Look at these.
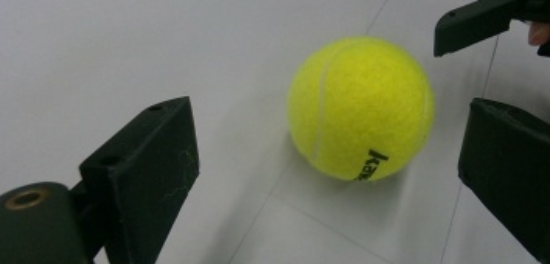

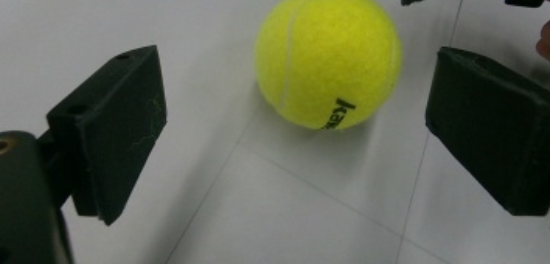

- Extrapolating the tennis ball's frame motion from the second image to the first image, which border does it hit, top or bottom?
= bottom
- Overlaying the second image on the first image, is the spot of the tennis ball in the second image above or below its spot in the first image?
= above
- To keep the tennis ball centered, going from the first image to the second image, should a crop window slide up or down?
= up
